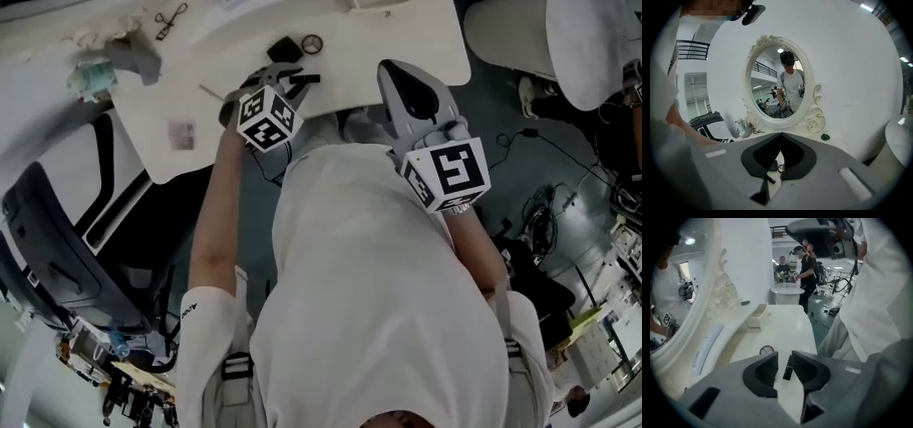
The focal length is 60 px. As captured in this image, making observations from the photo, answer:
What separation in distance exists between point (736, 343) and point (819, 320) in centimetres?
166.6

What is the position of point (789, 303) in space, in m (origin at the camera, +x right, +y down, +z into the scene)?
(0.094, -0.297, 0.953)

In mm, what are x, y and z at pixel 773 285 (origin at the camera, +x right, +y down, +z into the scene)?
(-212, -837, 1295)

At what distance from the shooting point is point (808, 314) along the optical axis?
5.385 ft

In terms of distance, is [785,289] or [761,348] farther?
[785,289]

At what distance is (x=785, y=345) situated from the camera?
0.754ft

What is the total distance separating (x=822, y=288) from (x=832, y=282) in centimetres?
68.6

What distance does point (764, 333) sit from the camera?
277 millimetres

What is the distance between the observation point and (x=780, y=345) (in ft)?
0.759

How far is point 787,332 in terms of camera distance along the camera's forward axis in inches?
11.00

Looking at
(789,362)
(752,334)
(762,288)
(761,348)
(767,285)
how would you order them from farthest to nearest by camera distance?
(767,285) > (762,288) > (752,334) > (761,348) > (789,362)

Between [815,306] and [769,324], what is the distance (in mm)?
2130

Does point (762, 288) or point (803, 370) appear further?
point (762, 288)

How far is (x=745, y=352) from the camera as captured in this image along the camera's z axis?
207mm

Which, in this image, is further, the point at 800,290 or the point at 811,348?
the point at 800,290

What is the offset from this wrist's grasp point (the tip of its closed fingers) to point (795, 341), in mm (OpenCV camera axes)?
(40, 26, 130)

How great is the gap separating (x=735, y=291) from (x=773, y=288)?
983 millimetres

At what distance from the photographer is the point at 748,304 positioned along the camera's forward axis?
0.330 metres

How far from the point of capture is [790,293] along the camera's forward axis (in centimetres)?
81.7

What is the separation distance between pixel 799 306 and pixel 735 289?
1.481ft

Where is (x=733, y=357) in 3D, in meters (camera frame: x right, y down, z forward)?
(-0.192, 0.140, 0.183)

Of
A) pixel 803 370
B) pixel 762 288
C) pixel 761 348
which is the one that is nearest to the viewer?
pixel 803 370

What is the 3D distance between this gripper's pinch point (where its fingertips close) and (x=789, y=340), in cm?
14.0

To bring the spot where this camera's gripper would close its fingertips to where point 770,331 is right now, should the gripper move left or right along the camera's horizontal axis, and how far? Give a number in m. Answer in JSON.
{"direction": "left", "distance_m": 0.068}

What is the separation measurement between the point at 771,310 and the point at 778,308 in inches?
2.04

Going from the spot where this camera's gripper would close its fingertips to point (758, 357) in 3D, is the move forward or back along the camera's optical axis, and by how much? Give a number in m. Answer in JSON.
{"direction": "back", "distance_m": 0.030}

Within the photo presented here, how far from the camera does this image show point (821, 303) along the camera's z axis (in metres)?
2.235
